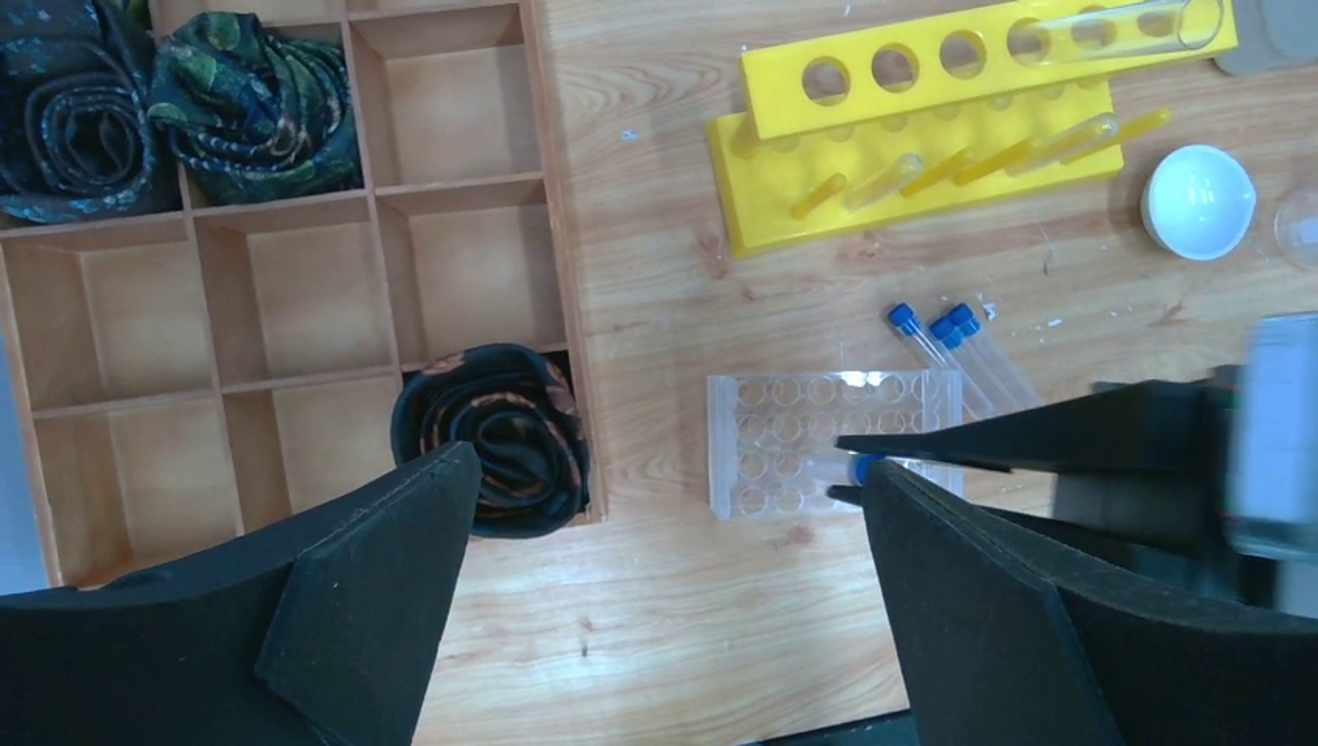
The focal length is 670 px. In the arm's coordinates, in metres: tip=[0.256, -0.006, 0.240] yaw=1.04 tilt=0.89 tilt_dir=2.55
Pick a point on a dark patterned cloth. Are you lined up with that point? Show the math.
Dark patterned cloth: at (491, 400)
Going straight down, the gripper lands at: (642, 420)
Gap right in the picture: about -0.070 m
Gap up in the picture: about 0.011 m
Picture right, in the arm's axes = (cos(yaw), sin(yaw)) = (cos(1.04), sin(1.04)) = (0.506, 0.862)
Picture up, in the arm's axes = (-sin(yaw), cos(yaw)) = (-0.862, 0.506)
Move = gap right * picture right + gap up * picture up = -0.070 * (0.506, 0.862) + 0.011 * (-0.862, 0.506) = (-0.045, -0.055) m
New position = tip + move = (0.256, -0.006) + (-0.045, -0.055) = (0.211, -0.061) m
Length of the move = sqrt((-0.045)^2 + (-0.055)^2) = 0.071 m
Lined up (within 0.02 m)? 0.071 >= 0.02, so no
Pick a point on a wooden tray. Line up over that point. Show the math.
Wooden tray: at (221, 330)
Going straight down, the gripper lands at: (642, 420)
Gap right in the picture: about -0.205 m
Gap up in the picture: about 0.042 m
Picture right, in the arm's axes = (cos(yaw), sin(yaw)) = (cos(1.04), sin(1.04)) = (0.506, 0.862)
Picture up, in the arm's axes = (-sin(yaw), cos(yaw)) = (-0.862, 0.506)
Move = gap right * picture right + gap up * picture up = -0.205 * (0.506, 0.862) + 0.042 * (-0.862, 0.506) = (-0.140, -0.155) m
New position = tip + move = (0.256, -0.006) + (-0.140, -0.155) = (0.116, -0.161) m
Length of the move = sqrt((-0.140)^2 + (-0.155)^2) = 0.209 m
Lined up to begin with (within 0.02 m)? 0.209 >= 0.02, so no
